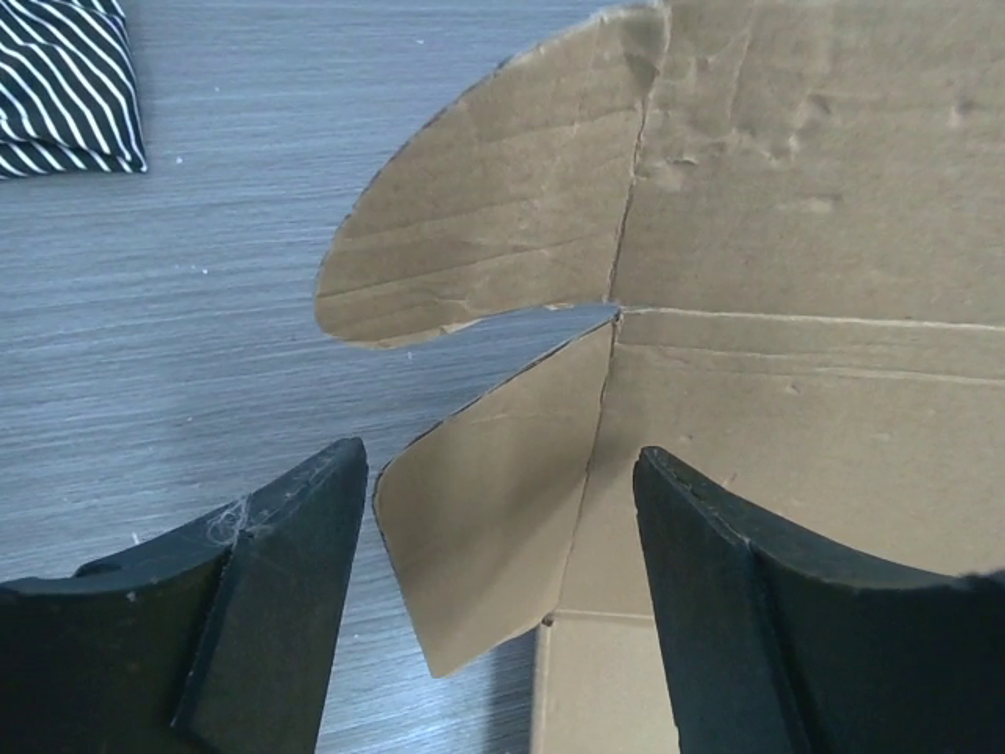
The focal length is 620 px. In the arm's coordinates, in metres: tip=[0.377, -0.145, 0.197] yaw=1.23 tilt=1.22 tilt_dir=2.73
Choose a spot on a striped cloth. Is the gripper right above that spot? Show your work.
Striped cloth: at (68, 77)
Spot straight below the gripper: (428, 525)
Gap right in the image ≈ -0.204 m
Gap up in the image ≈ 0.224 m
Image right, in the arm's axes = (cos(yaw), sin(yaw)) = (cos(1.23), sin(1.23)) = (0.334, 0.942)
Image up, in the arm's axes = (-sin(yaw), cos(yaw)) = (-0.942, 0.334)
Move = gap right * image right + gap up * image up = -0.204 * (0.334, 0.942) + 0.224 * (-0.942, 0.334) = (-0.279, -0.117) m
New position = tip + move = (0.377, -0.145) + (-0.279, -0.117) = (0.098, -0.262) m
Distance to move = sqrt((-0.279)^2 + (-0.117)^2) = 0.303 m
Lined up (within 0.02 m)? 0.303 >= 0.02, so no
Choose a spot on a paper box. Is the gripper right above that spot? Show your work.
Paper box: at (828, 384)
Spot straight below the gripper: (428, 525)
Gap right in the image ≈ 0.082 m
Gap up in the image ≈ 0.016 m
Image right, in the arm's axes = (cos(yaw), sin(yaw)) = (cos(1.23), sin(1.23)) = (0.334, 0.942)
Image up, in the arm's axes = (-sin(yaw), cos(yaw)) = (-0.942, 0.334)
Move = gap right * image right + gap up * image up = 0.082 * (0.334, 0.942) + 0.016 * (-0.942, 0.334) = (0.012, 0.083) m
New position = tip + move = (0.377, -0.145) + (0.012, 0.083) = (0.389, -0.062) m
Distance to move = sqrt(0.012^2 + 0.083^2) = 0.084 m
Lined up (within 0.02 m)? 0.084 >= 0.02, so no
